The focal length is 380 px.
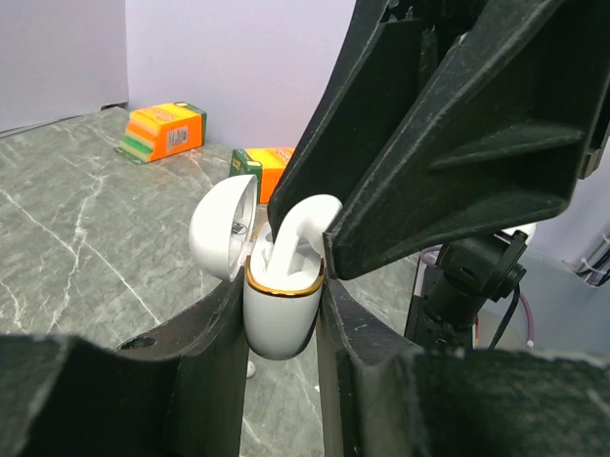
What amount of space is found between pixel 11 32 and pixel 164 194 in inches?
14.50

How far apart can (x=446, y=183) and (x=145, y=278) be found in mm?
424

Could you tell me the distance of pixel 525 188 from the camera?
0.120m

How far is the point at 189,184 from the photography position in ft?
2.114

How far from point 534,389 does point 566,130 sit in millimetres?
100

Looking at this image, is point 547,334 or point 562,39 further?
point 547,334

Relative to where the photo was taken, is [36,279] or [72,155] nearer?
[36,279]

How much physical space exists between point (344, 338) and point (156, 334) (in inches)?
1.62

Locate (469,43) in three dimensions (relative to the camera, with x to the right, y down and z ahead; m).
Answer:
(0.039, -0.044, 0.090)

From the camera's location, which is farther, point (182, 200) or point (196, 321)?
point (182, 200)

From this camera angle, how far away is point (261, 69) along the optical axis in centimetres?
73.7

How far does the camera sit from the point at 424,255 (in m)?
0.618

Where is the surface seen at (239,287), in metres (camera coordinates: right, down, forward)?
(-0.020, 0.018, 0.117)

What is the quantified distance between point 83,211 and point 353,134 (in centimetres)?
52.4

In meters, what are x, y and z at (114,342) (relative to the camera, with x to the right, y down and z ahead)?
(-0.190, 0.114, 0.377)

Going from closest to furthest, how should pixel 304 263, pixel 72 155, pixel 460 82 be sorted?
pixel 460 82 < pixel 304 263 < pixel 72 155

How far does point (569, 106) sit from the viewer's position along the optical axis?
104 mm

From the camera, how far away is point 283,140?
0.793 m

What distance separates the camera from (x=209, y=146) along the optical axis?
2.544 ft

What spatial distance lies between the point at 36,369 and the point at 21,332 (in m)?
0.423

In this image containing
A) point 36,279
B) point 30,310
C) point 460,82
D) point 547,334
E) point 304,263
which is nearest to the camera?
point 460,82

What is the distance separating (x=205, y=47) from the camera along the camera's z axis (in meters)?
0.755

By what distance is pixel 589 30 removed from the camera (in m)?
0.095
